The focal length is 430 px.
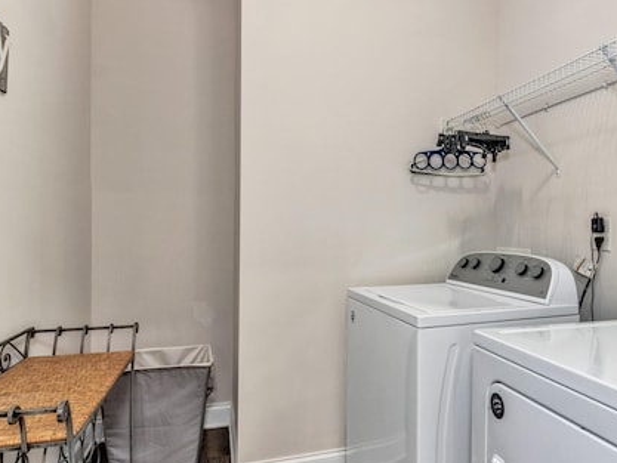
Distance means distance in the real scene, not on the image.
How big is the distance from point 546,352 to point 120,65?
2.51 meters

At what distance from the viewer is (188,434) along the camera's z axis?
1.98 metres

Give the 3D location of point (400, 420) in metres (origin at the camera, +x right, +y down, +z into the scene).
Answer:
(0.30, 0.61, 1.35)

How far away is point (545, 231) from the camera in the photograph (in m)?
1.78

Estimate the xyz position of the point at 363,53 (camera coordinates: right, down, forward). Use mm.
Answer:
(266, -827, 2026)

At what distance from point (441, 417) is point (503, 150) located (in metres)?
1.24

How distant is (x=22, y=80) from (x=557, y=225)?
206 centimetres

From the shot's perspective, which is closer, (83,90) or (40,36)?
(40,36)

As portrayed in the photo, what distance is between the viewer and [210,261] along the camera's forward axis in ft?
8.51

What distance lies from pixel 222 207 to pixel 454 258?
4.45ft

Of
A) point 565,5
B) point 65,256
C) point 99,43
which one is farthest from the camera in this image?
point 99,43

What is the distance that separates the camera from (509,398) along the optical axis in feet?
3.07

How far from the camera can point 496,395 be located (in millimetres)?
983

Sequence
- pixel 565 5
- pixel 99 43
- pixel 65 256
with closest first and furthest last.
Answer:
1. pixel 565 5
2. pixel 65 256
3. pixel 99 43

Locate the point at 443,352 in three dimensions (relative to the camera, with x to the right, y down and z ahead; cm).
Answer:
(41, 37, 125)

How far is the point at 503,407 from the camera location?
0.95 metres

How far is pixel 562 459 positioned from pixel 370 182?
1429 mm

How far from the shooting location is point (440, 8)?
2111mm

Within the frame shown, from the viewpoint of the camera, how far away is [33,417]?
3.60 feet

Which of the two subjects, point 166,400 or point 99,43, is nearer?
point 166,400

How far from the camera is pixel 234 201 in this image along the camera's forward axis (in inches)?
96.2

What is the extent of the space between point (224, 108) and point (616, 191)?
2.05 metres
